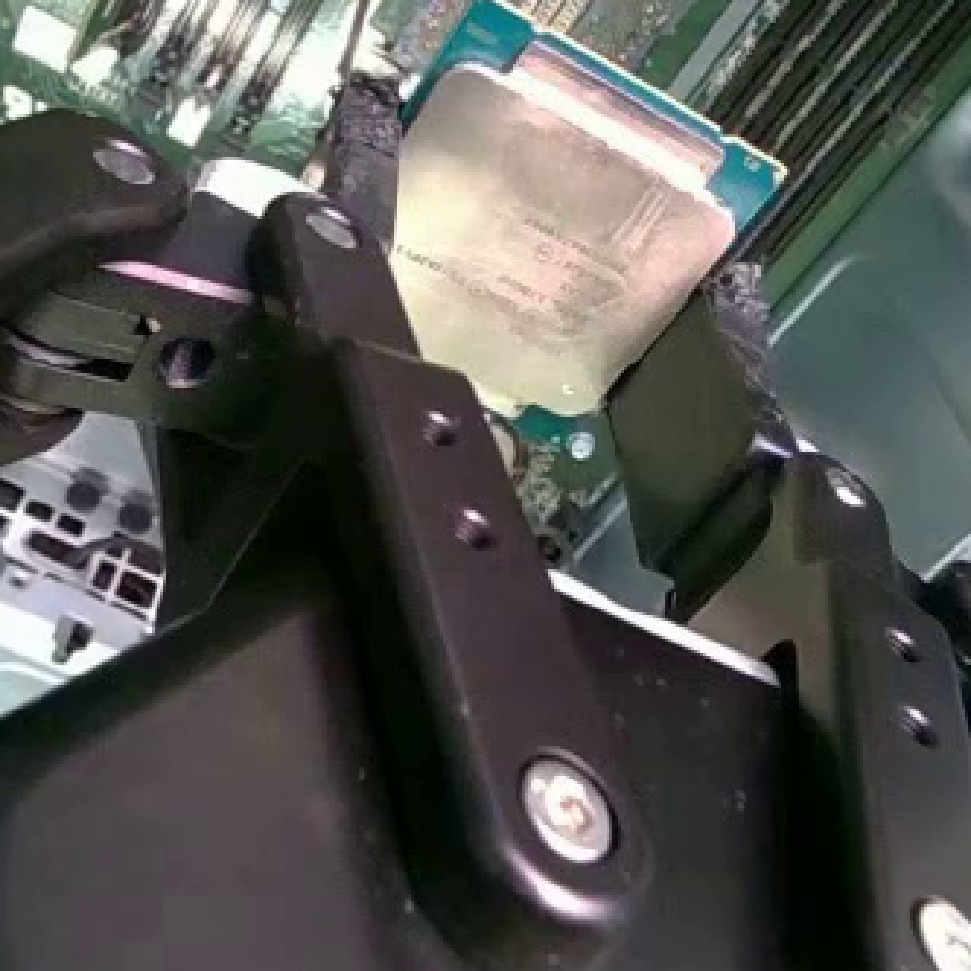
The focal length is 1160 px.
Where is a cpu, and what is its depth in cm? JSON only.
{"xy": [561, 220], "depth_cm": 14.3}
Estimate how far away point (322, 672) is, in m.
0.070
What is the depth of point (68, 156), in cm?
10.1
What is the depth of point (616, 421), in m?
0.156
